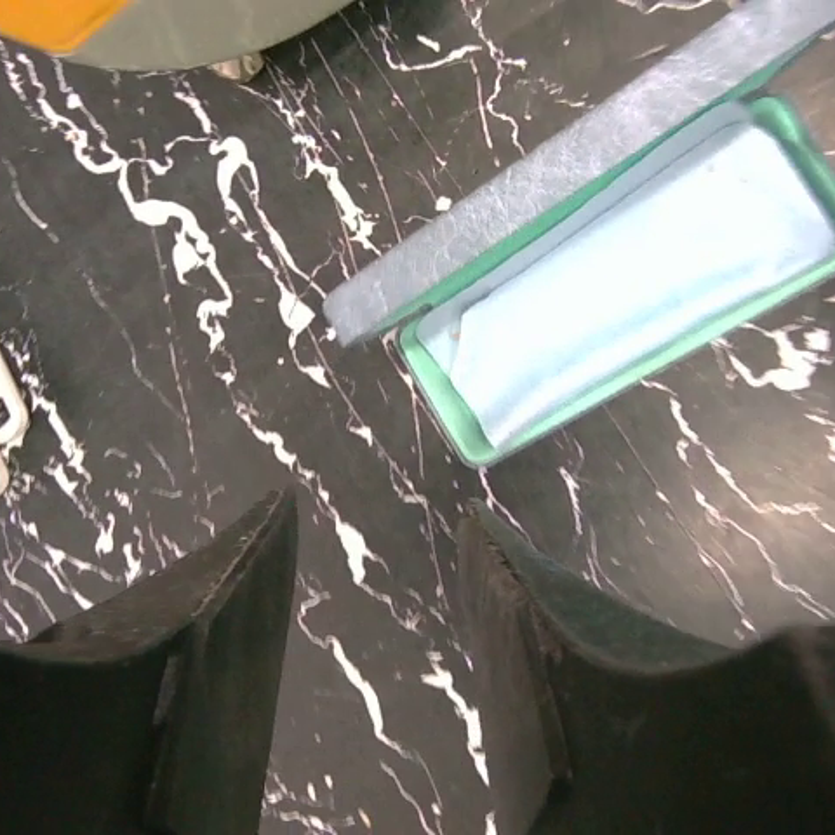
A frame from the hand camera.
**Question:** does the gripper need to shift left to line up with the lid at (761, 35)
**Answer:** No

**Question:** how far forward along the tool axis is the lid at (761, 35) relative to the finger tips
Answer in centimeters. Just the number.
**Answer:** 10.3

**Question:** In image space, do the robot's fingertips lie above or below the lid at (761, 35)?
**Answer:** Below

